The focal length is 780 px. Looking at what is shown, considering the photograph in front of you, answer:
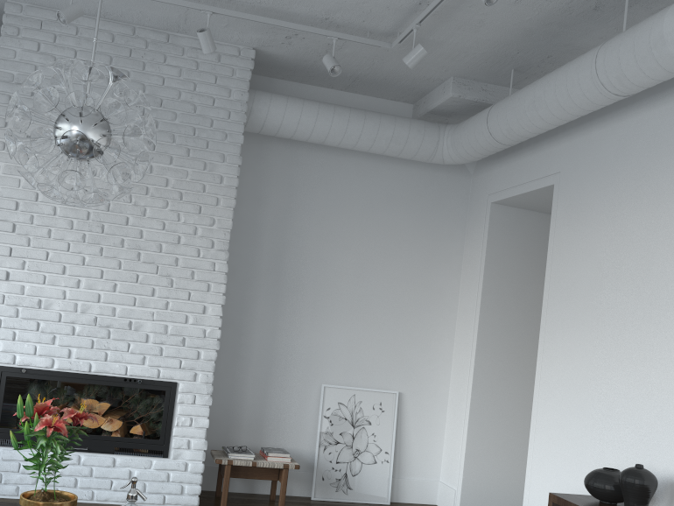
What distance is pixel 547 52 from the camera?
503 centimetres

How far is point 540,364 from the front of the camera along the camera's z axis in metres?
5.03

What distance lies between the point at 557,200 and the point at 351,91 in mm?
1986

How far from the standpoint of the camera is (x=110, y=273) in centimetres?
516

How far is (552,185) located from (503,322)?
51.6 inches

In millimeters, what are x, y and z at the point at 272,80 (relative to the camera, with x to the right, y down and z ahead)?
(-506, -1355, 6144)

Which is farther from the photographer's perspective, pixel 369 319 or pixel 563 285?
pixel 369 319

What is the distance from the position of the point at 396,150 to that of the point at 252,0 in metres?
1.71

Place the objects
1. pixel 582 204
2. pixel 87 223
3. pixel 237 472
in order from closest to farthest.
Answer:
1. pixel 582 204
2. pixel 87 223
3. pixel 237 472

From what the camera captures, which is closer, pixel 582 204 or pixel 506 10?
pixel 506 10

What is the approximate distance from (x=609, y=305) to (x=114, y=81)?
295cm

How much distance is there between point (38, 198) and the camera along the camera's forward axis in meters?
5.09

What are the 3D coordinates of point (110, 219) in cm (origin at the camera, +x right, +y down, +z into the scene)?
(-151, -22, 518)

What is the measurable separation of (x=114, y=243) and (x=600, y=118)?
10.5 feet

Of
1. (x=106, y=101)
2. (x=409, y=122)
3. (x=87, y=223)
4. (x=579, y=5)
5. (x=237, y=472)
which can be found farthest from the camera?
(x=409, y=122)

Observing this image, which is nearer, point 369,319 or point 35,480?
point 35,480

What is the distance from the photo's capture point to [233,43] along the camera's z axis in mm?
5477

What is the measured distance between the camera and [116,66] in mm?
5273

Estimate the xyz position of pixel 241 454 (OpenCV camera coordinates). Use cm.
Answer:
(-67, 142, 540)

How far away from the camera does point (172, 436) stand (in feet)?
17.1

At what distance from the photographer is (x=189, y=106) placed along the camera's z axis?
537cm

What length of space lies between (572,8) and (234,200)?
247cm

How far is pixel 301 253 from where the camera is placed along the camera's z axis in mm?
6111
